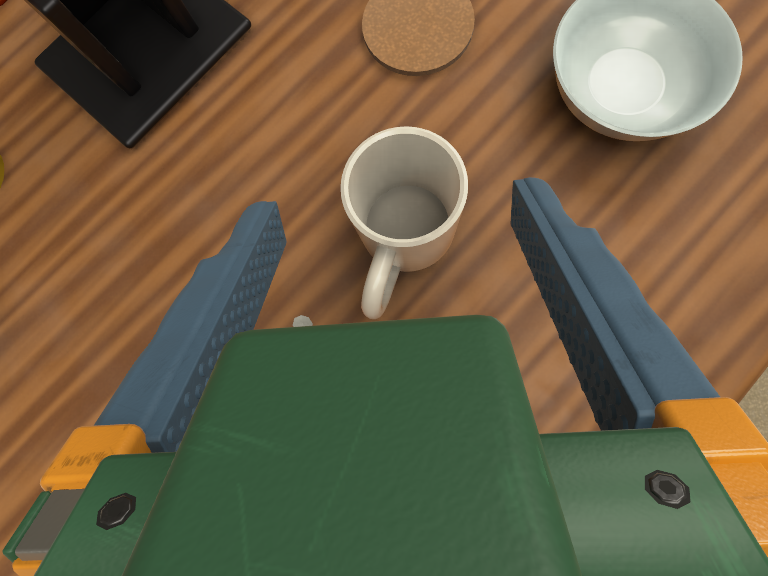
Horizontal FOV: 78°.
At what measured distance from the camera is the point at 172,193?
333 mm

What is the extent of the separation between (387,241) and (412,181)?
84 millimetres

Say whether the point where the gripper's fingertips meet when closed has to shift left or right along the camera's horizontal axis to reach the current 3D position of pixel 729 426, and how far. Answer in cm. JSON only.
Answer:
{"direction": "right", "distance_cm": 4.8}

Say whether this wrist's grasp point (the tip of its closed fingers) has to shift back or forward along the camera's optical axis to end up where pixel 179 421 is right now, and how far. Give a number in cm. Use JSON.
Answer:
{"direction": "back", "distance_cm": 7.7}

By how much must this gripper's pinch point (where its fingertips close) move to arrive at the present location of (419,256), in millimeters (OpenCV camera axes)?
(16, 9, 99)

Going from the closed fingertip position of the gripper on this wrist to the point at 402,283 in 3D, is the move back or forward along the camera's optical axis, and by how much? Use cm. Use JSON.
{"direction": "forward", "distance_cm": 14.3}

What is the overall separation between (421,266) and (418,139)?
0.078 meters

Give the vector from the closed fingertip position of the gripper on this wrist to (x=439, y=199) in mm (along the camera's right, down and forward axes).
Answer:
(33, -32, 144)

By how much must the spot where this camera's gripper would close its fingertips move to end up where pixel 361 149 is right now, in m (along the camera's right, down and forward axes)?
(-0.016, -0.046, 0.083)

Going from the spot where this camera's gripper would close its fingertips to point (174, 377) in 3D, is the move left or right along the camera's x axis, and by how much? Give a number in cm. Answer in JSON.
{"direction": "left", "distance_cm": 4.6}

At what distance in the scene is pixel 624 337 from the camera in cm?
9.0

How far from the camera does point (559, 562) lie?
3.0 centimetres

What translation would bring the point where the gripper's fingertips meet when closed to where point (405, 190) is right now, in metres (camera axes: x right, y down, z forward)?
(0.011, -0.038, 0.147)

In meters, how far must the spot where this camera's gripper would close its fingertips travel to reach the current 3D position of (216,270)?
0.066

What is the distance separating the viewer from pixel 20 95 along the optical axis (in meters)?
0.358

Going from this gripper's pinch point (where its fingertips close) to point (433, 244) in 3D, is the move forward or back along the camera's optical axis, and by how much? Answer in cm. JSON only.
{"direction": "forward", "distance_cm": 8.3}

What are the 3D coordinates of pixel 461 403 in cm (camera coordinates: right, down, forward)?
(0.7, 1.0, 4.1)

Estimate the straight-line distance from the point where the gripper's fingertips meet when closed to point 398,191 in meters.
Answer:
0.153

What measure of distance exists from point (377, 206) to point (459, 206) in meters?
0.087

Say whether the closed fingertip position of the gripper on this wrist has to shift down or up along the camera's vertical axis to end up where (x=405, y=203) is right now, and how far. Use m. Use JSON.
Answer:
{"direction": "up", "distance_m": 0.029}
